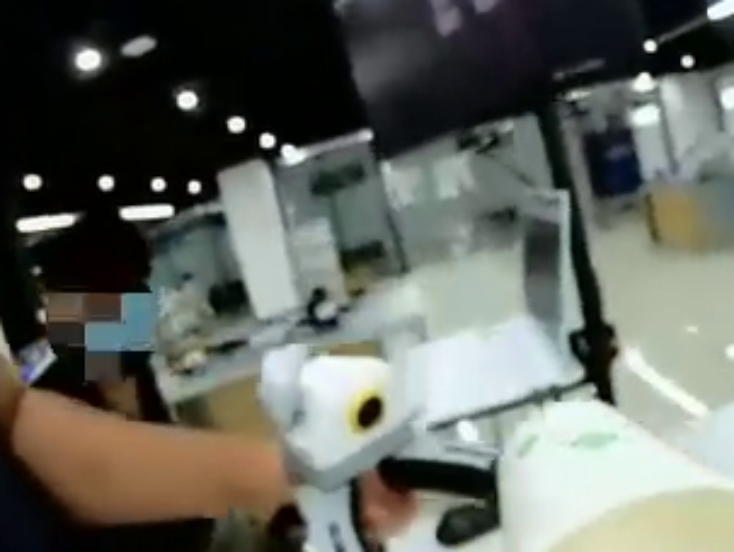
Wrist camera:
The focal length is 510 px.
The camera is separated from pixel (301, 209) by 748.4 cm.
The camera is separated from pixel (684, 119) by 490.0 cm.
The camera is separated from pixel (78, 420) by 37.3 cm.
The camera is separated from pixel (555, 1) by 49.9 cm.
